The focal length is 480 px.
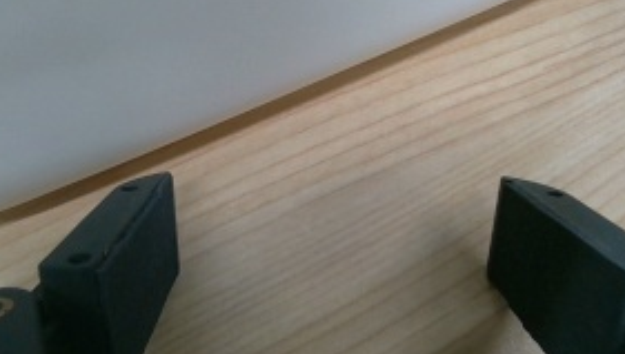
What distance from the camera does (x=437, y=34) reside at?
0.471ft

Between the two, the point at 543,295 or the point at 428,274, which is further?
the point at 428,274

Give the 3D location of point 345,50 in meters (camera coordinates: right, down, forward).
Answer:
(0.008, -0.030, 0.115)

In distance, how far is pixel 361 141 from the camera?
4.88 inches

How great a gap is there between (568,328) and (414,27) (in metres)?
0.08

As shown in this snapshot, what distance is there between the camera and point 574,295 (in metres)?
0.07

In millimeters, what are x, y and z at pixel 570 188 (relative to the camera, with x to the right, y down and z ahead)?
(63, 3, 120)

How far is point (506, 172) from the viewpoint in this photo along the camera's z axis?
12.2cm

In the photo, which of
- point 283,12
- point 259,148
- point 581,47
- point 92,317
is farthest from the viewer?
point 581,47

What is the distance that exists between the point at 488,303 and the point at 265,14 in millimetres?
76

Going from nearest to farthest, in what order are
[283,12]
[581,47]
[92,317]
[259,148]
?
[92,317] < [283,12] < [259,148] < [581,47]

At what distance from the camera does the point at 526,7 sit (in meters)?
0.15

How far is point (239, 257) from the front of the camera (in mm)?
107

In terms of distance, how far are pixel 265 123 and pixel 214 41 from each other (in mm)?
37

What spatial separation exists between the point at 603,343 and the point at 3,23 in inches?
3.73

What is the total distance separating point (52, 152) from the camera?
0.301 ft

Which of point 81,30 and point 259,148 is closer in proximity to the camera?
point 81,30

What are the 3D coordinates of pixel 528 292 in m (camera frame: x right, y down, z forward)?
(0.036, 0.019, 0.083)

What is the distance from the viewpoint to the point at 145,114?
9.7 centimetres

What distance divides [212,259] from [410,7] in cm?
7.4

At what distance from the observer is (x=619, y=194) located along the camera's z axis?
0.12m

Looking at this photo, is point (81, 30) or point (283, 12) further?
point (283, 12)
